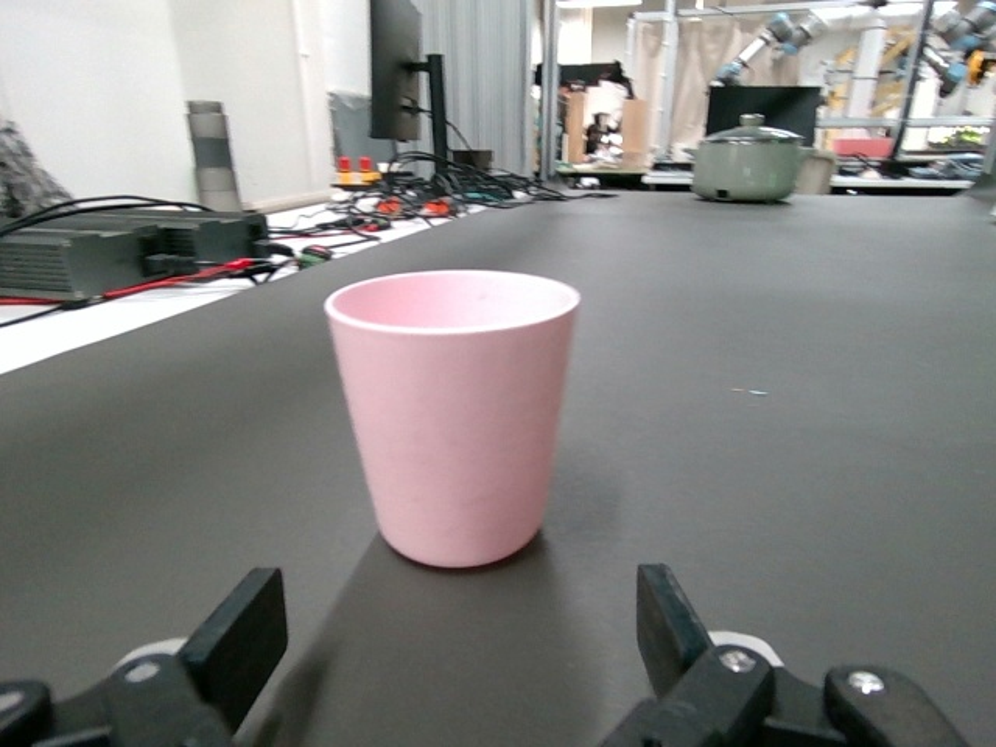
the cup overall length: 10.1 centimeters
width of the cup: 6.2 centimeters
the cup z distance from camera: 16.2 centimeters
